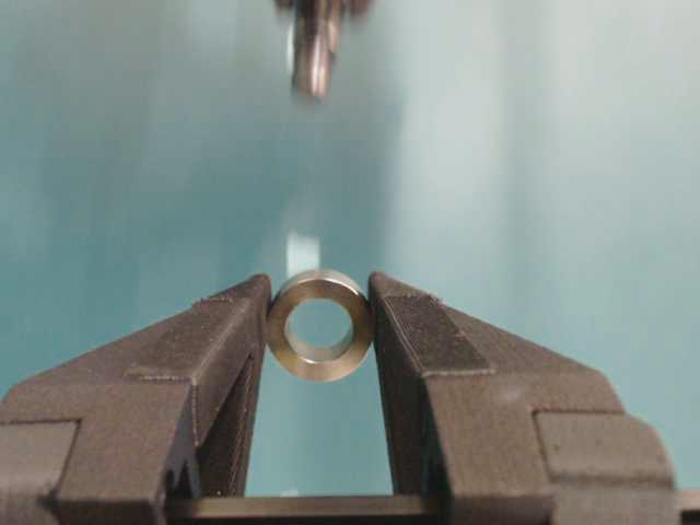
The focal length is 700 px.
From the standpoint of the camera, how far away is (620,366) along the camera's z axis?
0.25m

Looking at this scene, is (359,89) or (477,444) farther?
(359,89)

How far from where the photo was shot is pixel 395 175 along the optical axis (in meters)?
0.27

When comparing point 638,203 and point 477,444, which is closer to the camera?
point 477,444

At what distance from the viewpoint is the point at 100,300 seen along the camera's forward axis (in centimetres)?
24.2

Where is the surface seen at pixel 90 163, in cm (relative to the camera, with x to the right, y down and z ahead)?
(-9.2, -3.5, 25.9)

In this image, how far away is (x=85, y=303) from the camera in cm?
24.1

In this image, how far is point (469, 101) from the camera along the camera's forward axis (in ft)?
0.92

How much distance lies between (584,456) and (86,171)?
0.23 meters

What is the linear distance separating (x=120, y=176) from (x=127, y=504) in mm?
208

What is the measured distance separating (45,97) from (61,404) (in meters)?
0.22

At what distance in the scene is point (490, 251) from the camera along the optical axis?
10.18 inches

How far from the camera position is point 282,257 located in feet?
0.83

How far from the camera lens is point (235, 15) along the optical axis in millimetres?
284

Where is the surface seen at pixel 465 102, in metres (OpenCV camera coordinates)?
(0.052, -0.062, 0.279)

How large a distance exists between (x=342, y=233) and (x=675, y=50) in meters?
0.17

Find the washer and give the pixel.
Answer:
[319, 352]

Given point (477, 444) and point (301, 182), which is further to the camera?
point (301, 182)

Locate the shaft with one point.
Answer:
[315,44]
